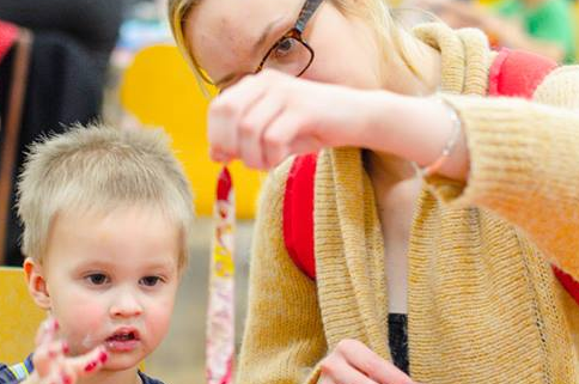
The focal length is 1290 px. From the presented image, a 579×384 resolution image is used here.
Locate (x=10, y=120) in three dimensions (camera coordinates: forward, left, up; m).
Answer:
(3.11, 0.66, 0.17)

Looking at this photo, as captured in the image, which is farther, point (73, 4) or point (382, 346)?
point (73, 4)

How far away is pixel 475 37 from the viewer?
1.38 meters

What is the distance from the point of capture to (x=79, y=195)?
126 centimetres

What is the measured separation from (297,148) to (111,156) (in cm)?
37

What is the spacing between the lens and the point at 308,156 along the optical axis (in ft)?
4.59

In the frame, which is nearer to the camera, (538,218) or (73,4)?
(538,218)

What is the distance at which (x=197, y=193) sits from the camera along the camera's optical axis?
336 cm

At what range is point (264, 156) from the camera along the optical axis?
3.05 ft

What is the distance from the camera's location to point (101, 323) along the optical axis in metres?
1.22

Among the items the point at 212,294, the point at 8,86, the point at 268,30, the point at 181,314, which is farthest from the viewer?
the point at 181,314

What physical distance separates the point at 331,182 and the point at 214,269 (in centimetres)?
38

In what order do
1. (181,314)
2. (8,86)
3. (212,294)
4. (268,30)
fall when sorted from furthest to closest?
(181,314) > (8,86) > (268,30) > (212,294)

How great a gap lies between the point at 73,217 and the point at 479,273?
1.32 feet

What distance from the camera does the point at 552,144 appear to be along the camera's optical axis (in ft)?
3.31

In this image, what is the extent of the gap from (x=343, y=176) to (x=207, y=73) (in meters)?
0.17

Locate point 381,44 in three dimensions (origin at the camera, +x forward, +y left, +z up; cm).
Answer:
(132, -9, 15)

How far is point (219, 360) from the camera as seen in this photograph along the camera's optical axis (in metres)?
0.98

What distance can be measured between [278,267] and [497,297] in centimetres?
26

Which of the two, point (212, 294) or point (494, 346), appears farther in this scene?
point (494, 346)

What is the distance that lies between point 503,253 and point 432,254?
3.0 inches

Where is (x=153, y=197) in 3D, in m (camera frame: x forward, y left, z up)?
(1.27, 0.13, -0.01)

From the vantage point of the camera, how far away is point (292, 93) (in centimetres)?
93
